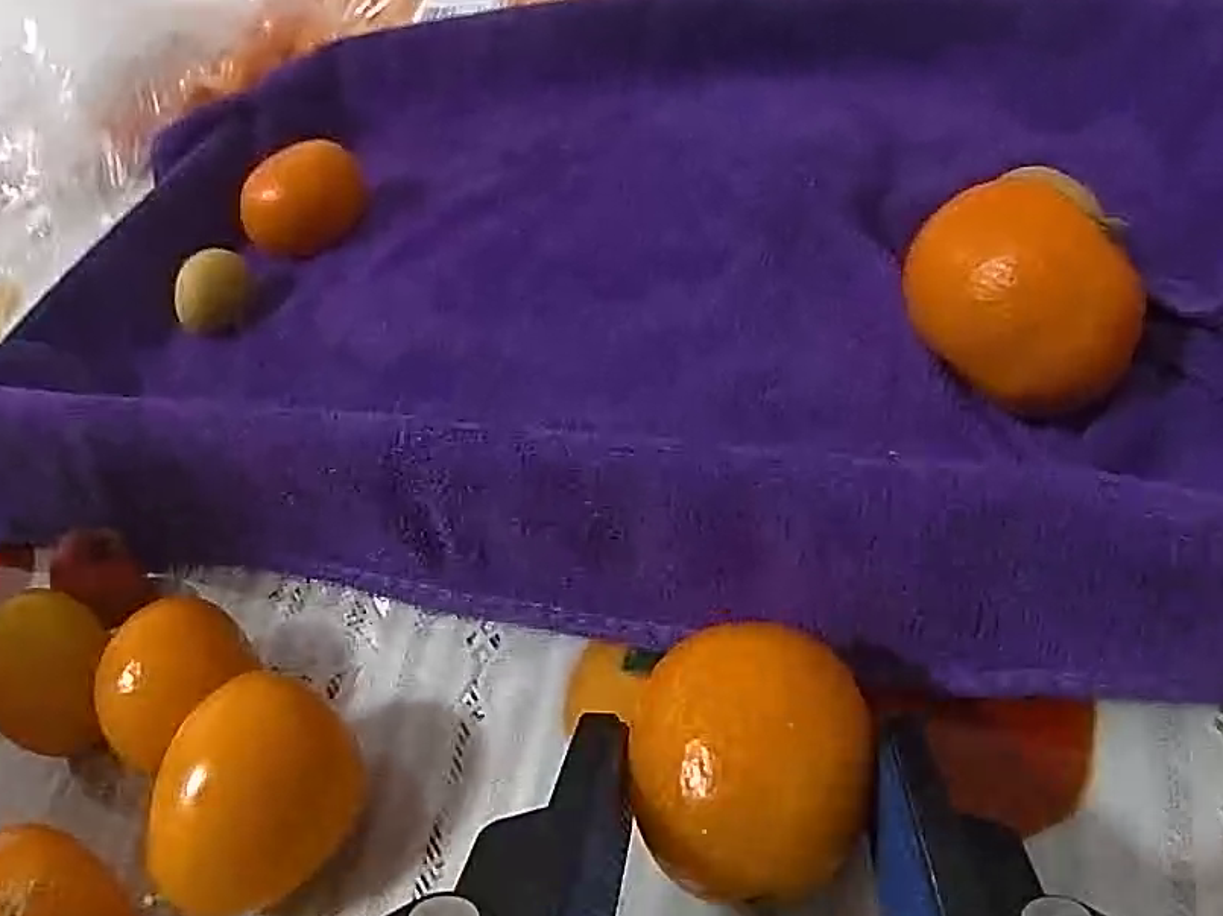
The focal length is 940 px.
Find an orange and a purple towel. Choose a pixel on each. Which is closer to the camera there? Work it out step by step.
Orange: at (749, 763), depth ≈ 10.2 cm
Purple towel: at (669, 321), depth ≈ 20.4 cm
Comparison: 10.2 < 20.4
Closer: orange
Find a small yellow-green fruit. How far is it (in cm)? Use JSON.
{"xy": [213, 290], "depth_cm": 23.0}
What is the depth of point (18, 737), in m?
0.140
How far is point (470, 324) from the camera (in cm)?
21.7
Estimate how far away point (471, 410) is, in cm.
19.5
